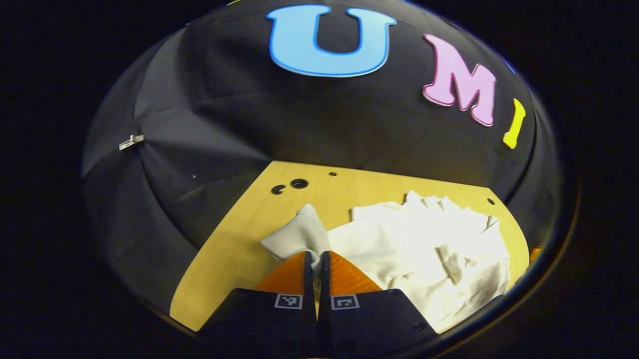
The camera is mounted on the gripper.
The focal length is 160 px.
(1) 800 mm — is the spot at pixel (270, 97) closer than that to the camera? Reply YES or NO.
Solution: YES.
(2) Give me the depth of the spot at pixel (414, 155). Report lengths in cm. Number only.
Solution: 45.7
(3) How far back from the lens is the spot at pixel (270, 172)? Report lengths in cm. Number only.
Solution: 51.8
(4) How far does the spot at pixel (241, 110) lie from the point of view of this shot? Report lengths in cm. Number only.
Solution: 39.1
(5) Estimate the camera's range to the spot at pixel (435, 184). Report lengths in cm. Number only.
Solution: 50.9
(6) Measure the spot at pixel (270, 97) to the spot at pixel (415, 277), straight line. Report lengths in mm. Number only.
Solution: 570
